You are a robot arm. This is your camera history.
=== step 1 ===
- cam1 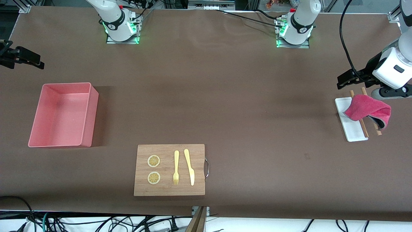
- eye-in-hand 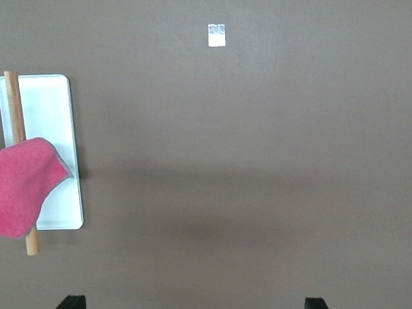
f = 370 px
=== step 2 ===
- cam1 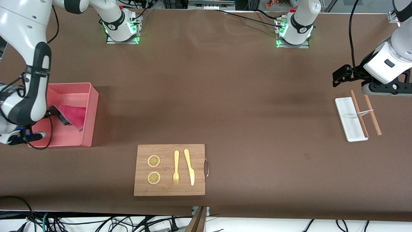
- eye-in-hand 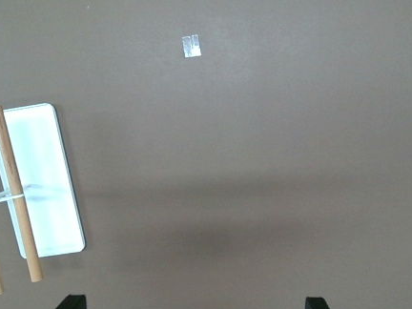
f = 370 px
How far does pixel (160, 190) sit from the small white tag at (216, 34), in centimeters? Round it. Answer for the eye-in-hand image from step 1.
25 cm
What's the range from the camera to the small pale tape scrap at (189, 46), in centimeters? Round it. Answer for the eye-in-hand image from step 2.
55 cm
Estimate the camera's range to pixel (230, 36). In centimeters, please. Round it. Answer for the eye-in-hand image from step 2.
55 cm
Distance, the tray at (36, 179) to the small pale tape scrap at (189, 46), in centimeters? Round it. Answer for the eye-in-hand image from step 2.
32 cm
